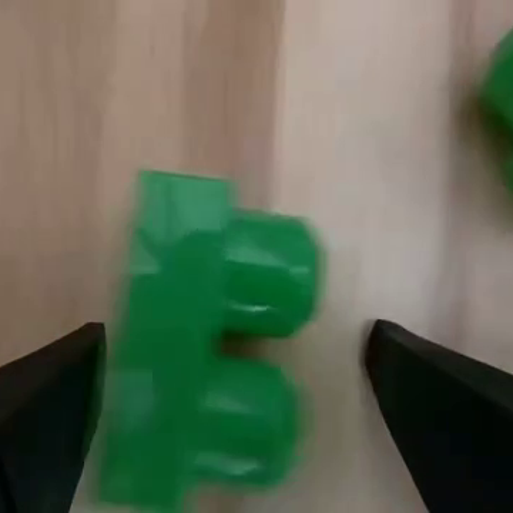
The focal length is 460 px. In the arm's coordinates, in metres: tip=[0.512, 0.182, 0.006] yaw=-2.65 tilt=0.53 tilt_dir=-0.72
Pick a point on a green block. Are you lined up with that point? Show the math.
Green block: pixel (205, 378)
Going straight down, the gripper lands at: (243, 336)
Error right in the image ≈ -0.003 m
Error up in the image ≈ -0.006 m
Image right, in the arm's axes = (cos(yaw), sin(yaw)) = (cos(-2.65), sin(-2.65)) = (-0.882, -0.472)
Image up, in the arm's axes = (-sin(yaw), cos(yaw)) = (0.472, -0.882)
Move = error right × image right + error up × image up = -0.003 × (-0.882, -0.472) + (-0.006) × (0.472, -0.882) = (0.000, 0.007) m
New position = tip + move = (0.512, 0.182) + (0.000, 0.007) = (0.512, 0.189) m
Distance to move = √(0.000² + 0.007²) = 0.007 m
Lined up (within 0.02 m)? 0.007 < 0.02, so yes
